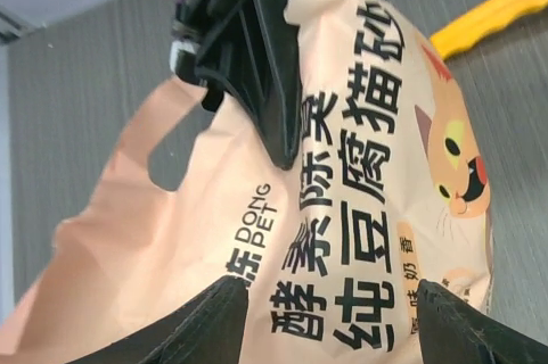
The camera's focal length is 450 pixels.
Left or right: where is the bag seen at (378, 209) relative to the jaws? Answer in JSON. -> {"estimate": "right"}
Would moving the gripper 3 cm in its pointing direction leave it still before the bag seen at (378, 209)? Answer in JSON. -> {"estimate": true}
